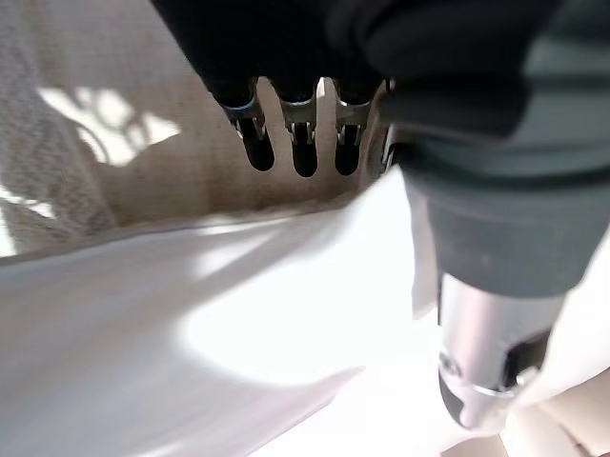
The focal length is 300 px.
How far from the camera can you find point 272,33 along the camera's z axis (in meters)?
0.07

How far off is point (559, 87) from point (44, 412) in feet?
0.72

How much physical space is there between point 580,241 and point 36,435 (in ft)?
0.76

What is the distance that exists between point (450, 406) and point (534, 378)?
41 millimetres

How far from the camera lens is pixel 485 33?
0.05 meters

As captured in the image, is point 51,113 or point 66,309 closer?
point 66,309

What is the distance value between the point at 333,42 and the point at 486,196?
4.7cm

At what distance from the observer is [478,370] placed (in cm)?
11.5

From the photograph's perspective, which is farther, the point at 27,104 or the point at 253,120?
the point at 27,104

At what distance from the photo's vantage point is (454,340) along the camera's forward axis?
11.2 centimetres

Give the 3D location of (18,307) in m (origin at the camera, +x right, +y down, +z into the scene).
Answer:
(-0.125, 0.026, 0.126)

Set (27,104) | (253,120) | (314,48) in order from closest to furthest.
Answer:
(314,48)
(253,120)
(27,104)

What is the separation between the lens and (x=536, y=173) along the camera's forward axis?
60mm

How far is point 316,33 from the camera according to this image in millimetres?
62

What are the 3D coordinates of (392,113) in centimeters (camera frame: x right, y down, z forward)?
(1.9, -3.1, 6.9)

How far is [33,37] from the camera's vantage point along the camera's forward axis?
153 mm

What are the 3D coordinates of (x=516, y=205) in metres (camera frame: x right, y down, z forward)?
(0.044, -0.009, 0.064)

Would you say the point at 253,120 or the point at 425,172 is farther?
the point at 253,120

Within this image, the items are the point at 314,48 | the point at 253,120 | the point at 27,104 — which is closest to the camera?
the point at 314,48

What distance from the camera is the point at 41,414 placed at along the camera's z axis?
0.462 feet

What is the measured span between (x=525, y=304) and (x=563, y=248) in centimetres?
2.1

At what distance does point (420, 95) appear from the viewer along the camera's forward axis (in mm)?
61
